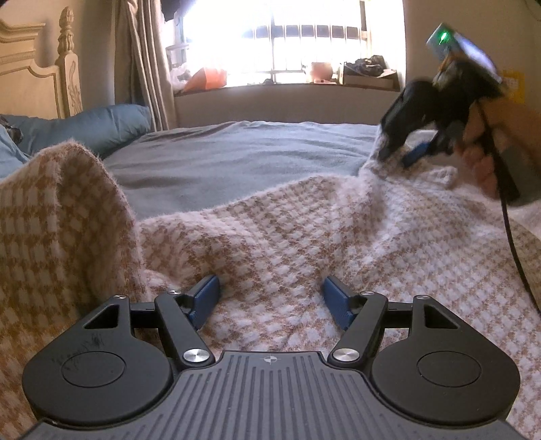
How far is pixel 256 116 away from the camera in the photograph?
1387mm

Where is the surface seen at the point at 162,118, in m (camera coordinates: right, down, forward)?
(-0.632, -0.597, 1.276)

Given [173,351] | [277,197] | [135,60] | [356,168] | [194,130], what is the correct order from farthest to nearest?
1. [135,60]
2. [194,130]
3. [356,168]
4. [277,197]
5. [173,351]

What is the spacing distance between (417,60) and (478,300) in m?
1.56

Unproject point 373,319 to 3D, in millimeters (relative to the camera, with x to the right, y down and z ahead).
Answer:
(36, 35, 81)

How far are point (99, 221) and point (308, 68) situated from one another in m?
1.91

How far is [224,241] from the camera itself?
183 millimetres

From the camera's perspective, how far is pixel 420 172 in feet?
0.98

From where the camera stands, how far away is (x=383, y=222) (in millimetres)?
219

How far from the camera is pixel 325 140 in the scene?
20.84 inches

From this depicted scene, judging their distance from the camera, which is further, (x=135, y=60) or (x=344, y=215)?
(x=135, y=60)

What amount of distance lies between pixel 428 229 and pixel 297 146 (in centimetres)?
33.2

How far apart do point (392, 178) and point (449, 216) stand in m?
0.10

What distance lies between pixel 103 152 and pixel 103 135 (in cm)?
5.9

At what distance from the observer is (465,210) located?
22.8 cm

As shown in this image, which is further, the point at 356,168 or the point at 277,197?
the point at 356,168

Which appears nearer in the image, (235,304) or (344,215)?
(235,304)

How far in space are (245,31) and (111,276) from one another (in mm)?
2303

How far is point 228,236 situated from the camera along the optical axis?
0.19 meters

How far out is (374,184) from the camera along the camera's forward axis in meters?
0.28

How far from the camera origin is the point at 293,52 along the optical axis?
176.7 centimetres

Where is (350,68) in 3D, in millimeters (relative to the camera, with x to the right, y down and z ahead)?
(492, -966, 1324)

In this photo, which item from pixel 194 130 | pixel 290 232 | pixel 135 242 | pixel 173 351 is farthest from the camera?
pixel 194 130
